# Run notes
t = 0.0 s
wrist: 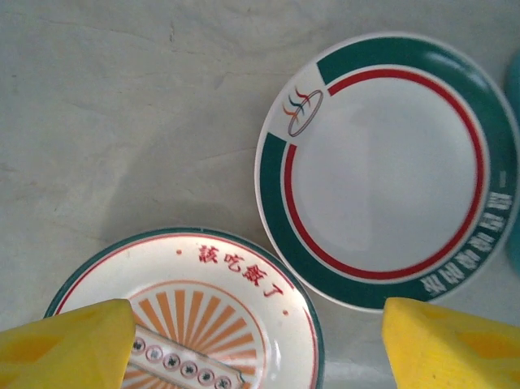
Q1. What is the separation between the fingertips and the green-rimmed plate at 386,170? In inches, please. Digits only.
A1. 6.6

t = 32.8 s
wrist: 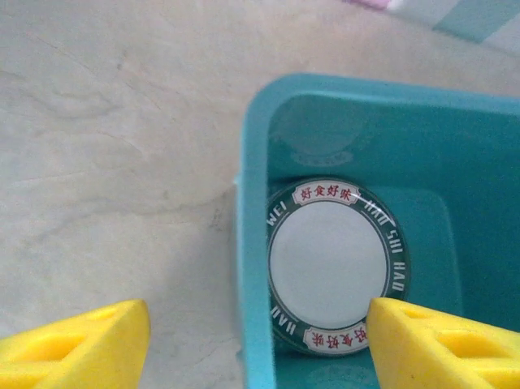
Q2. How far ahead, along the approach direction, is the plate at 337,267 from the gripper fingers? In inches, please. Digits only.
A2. 7.9

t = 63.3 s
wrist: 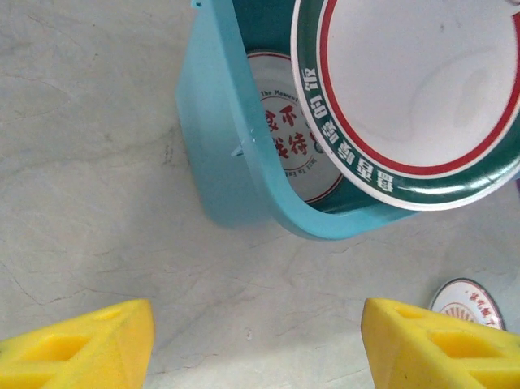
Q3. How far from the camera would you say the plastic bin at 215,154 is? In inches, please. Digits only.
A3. 10.2

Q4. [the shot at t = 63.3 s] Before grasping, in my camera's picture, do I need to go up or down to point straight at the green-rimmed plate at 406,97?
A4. up

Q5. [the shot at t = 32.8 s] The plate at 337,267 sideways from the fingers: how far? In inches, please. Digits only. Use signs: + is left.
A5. -3.4

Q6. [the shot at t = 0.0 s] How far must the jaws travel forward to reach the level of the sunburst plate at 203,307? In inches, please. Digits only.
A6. 3.6

